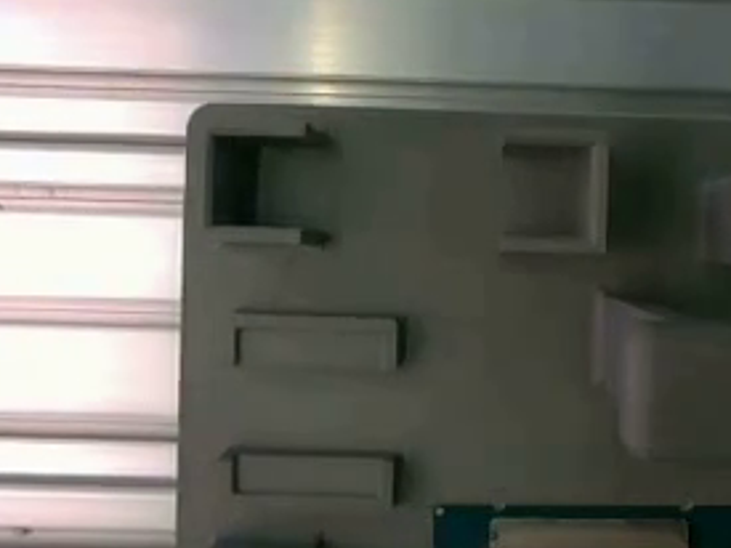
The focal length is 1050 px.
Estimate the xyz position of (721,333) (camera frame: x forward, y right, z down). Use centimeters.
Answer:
(21.8, 7.6, 1.3)

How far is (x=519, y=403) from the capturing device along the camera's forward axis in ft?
1.175

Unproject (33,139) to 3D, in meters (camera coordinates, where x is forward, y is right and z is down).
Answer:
(0.383, -0.113, -0.047)

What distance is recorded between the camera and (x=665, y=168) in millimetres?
349

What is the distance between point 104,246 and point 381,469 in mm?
123

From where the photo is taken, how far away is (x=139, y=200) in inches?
14.89

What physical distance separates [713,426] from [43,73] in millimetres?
266

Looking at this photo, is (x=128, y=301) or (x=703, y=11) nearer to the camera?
(x=703, y=11)

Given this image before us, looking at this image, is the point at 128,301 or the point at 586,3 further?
the point at 128,301

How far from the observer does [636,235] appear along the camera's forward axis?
0.351m

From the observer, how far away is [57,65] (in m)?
0.379

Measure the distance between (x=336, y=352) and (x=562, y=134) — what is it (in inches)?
4.10

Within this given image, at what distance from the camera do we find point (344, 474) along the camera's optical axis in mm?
356

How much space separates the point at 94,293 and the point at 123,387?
1.33 inches

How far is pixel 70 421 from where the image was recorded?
1.261ft

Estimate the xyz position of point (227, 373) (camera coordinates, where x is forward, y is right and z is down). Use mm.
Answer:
(369, -46, 34)

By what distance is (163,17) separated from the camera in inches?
14.71

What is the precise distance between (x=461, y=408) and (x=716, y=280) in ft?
0.321

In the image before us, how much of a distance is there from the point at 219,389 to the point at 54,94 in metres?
0.117

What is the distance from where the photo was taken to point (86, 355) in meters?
0.382
